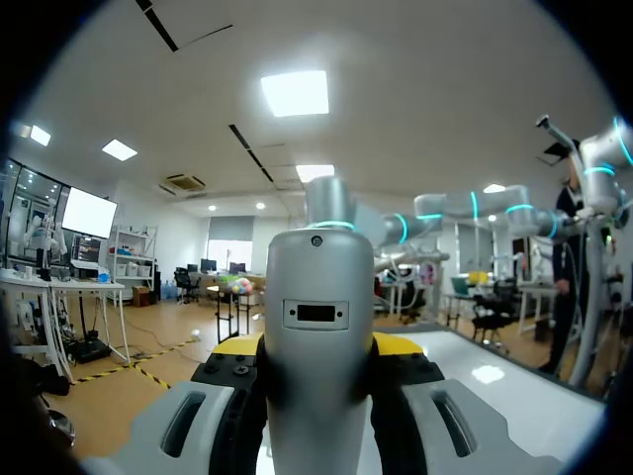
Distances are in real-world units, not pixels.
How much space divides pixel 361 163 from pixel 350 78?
5.362 feet

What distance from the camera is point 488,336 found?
1.908 m

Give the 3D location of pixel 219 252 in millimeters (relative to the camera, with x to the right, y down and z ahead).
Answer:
(-2871, 220, 5391)

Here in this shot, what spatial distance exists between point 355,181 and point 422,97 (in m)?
2.200

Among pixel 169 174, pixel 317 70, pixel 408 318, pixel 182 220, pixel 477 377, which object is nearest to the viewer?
pixel 477 377

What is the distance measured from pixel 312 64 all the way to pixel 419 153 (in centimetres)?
196.6

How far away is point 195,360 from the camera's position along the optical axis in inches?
63.80

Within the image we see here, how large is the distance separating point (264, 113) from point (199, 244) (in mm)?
4760

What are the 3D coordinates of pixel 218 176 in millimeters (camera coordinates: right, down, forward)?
(-1919, -1269, 3411)

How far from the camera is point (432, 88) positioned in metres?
1.392

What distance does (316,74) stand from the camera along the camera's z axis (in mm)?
1346

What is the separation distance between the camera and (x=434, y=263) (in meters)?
2.075

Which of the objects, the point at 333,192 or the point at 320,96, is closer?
the point at 333,192

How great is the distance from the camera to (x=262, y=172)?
11.170 feet

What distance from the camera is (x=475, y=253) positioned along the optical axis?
4174 millimetres

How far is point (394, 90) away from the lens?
1.549 meters

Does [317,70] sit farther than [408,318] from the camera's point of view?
No
